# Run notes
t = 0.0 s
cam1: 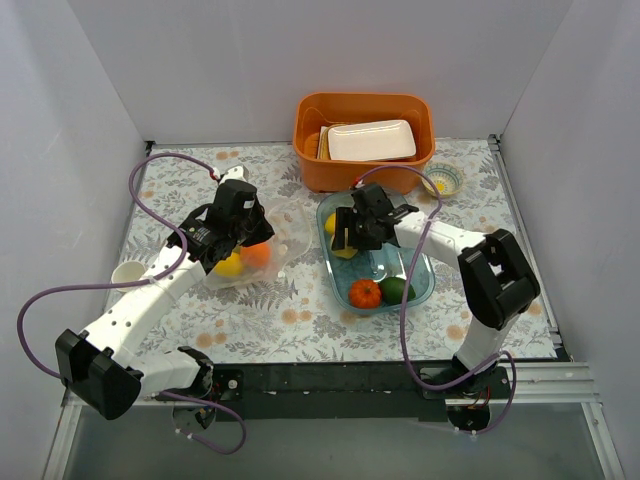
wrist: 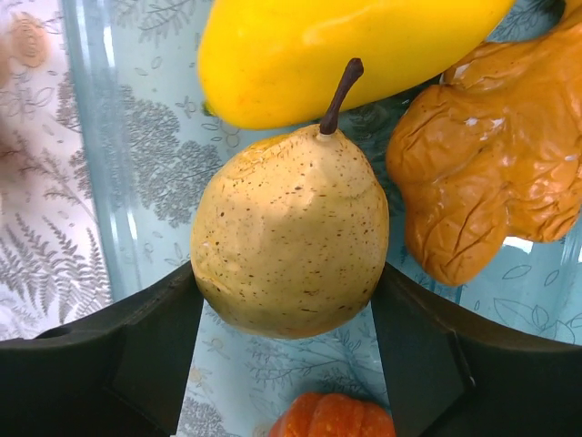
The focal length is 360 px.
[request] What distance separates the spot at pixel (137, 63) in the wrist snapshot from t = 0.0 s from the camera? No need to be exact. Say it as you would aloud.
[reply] Nineteen centimetres.
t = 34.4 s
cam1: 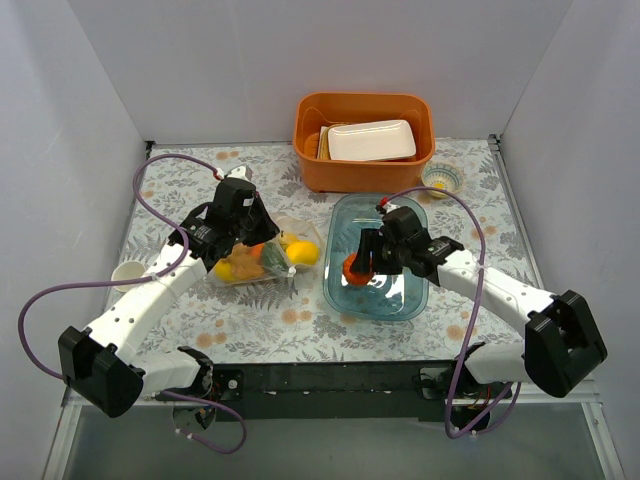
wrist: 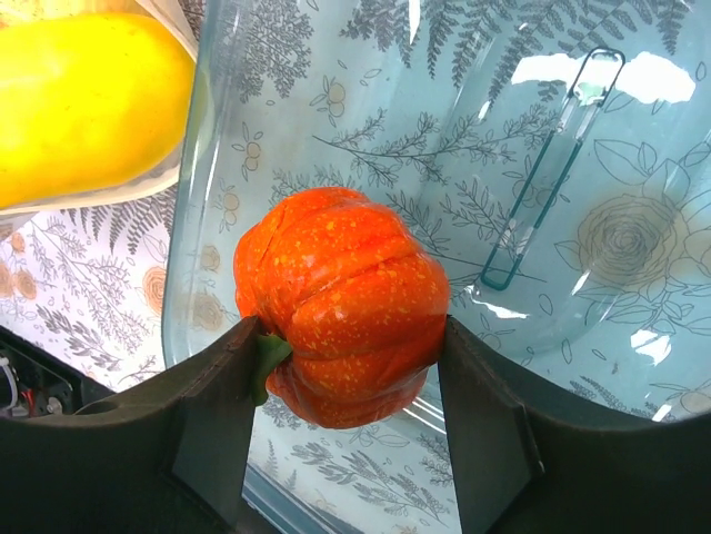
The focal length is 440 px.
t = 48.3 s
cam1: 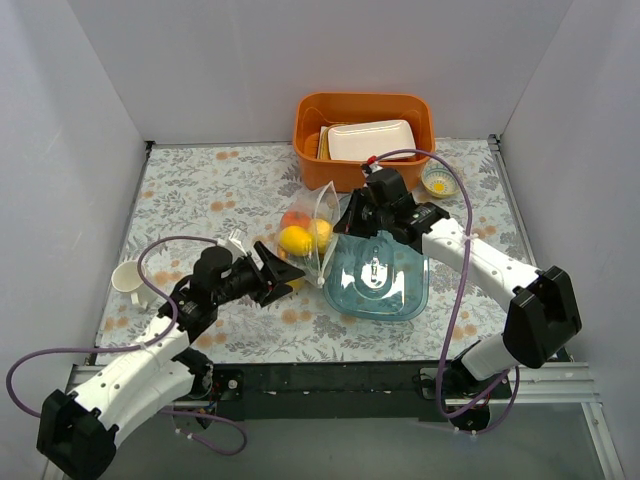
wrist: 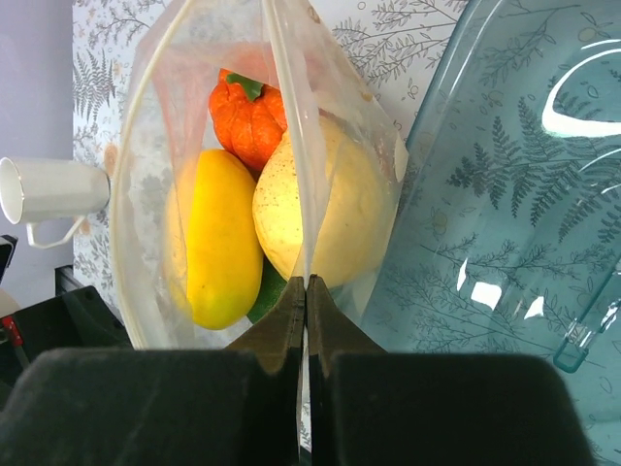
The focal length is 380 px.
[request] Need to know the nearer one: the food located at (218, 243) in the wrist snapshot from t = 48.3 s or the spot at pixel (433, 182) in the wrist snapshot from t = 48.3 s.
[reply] The food located at (218, 243) in the wrist snapshot from t = 48.3 s.
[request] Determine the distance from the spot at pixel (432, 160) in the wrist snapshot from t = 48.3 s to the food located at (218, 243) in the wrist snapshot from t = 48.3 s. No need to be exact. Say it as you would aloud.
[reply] Seventeen centimetres.
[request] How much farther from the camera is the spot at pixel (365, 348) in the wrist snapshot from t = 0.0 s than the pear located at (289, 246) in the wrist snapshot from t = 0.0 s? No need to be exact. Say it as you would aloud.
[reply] Ten centimetres.
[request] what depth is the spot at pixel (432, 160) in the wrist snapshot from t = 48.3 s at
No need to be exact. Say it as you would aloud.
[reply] Twenty-eight centimetres.
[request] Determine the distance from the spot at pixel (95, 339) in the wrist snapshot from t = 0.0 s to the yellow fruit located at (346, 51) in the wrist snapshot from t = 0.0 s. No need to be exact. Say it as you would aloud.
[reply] Ten centimetres.
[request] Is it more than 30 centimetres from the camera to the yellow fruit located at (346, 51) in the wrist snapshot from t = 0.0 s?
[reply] No.
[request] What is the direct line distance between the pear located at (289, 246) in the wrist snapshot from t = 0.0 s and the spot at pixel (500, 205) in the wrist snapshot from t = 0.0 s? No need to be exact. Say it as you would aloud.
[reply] Eight centimetres.
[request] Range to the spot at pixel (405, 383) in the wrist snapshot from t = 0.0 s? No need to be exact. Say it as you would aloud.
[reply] Ten centimetres.
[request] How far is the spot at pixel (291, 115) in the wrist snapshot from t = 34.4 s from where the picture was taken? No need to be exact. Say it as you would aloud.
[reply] Twenty-four centimetres.
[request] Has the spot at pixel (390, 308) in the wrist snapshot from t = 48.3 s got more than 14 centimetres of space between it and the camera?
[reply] Yes.
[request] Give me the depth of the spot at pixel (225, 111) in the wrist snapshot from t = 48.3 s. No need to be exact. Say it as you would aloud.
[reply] Twenty-four centimetres.
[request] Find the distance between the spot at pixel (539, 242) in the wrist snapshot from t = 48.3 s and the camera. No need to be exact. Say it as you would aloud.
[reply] Twenty-five centimetres.
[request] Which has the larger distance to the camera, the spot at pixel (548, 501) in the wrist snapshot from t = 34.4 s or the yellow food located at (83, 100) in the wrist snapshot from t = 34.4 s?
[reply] The yellow food located at (83, 100) in the wrist snapshot from t = 34.4 s.
